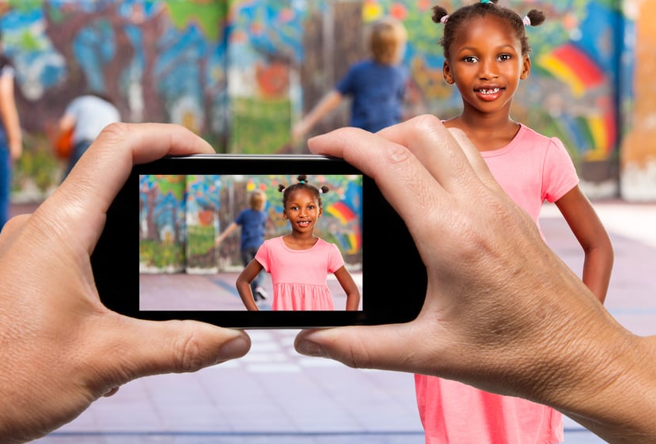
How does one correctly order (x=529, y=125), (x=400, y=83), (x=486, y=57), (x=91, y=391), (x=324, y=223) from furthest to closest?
(x=529, y=125) → (x=400, y=83) → (x=486, y=57) → (x=324, y=223) → (x=91, y=391)

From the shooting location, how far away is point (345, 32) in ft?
42.6

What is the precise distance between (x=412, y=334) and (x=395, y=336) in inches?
1.3

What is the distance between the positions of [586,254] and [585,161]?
1100 centimetres

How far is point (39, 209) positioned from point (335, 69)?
11763mm

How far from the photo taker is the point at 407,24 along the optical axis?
1303 centimetres

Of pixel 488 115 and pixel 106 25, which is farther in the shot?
pixel 106 25

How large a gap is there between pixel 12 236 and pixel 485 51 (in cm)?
142

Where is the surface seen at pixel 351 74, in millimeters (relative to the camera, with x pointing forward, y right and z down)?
(7404, 165, -1037)

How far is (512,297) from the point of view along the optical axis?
1527 mm

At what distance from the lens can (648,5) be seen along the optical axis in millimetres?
13145

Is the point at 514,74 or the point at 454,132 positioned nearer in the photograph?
the point at 454,132

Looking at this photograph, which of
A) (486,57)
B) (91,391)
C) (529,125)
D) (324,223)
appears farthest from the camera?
(529,125)

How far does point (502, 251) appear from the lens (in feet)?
4.95

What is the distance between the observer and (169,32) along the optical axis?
13074 millimetres

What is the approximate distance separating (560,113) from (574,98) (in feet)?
0.82

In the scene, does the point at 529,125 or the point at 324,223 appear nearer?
the point at 324,223

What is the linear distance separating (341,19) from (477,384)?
11664 millimetres

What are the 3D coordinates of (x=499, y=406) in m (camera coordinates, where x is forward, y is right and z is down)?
(2.58, 0.42, 0.45)

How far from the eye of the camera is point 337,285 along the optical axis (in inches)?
71.0

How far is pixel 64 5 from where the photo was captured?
510 inches

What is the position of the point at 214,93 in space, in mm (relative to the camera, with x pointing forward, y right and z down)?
(13200, -1421, -1611)

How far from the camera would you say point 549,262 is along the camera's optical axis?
61.0 inches
